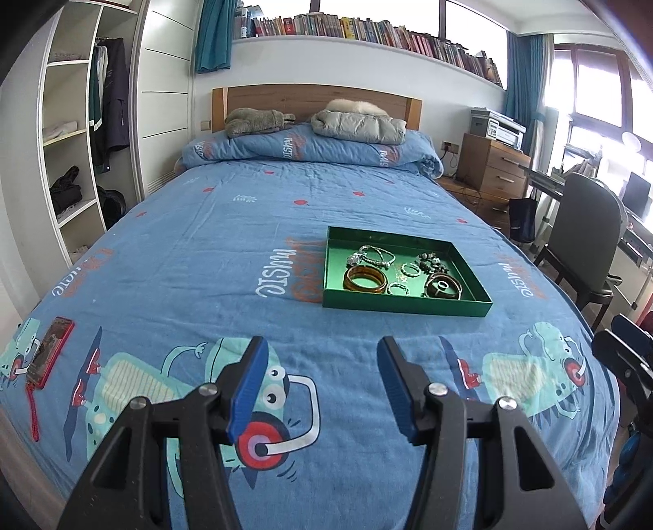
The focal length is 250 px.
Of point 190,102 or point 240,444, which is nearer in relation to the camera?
point 240,444

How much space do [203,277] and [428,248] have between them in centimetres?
48.3

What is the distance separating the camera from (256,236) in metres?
0.54

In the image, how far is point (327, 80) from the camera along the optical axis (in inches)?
55.92

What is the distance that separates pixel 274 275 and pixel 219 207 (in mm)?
397

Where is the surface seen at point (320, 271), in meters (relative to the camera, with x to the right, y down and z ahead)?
(-0.004, -0.006, 0.453)

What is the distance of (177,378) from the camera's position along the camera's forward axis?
10.22 inches

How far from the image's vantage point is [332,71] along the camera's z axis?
4.524 feet

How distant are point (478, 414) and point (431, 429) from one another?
0.02 meters

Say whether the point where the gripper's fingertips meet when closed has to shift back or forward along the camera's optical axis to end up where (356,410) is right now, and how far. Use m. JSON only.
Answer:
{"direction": "forward", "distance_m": 0.125}

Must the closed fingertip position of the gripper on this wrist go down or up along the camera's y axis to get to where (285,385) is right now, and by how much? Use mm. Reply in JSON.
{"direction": "down", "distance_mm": 97}

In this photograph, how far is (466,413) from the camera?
0.200ft

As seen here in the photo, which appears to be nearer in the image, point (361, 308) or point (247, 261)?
point (361, 308)

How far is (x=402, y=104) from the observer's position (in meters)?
1.48

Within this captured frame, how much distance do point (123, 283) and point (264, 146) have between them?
3.644ft

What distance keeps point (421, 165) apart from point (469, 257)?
103.2 cm

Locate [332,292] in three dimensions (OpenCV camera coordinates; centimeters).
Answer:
(1.4, 2.6, 36.0)

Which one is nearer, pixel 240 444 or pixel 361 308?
pixel 240 444

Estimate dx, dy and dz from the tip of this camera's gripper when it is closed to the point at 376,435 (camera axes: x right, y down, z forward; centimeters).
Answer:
(5.8, 14.1, 10.0)

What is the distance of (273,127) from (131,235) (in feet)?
3.39

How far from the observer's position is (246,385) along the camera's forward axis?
83 millimetres

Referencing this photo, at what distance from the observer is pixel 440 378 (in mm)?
282

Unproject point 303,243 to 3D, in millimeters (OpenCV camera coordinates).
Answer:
(-42, -67, 532)

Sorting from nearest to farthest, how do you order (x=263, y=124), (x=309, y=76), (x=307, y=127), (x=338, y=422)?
(x=338, y=422) < (x=263, y=124) < (x=307, y=127) < (x=309, y=76)

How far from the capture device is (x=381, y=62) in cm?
132.3

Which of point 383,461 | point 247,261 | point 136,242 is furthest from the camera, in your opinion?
point 136,242

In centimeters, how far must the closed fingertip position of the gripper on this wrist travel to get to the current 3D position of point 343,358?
19.5
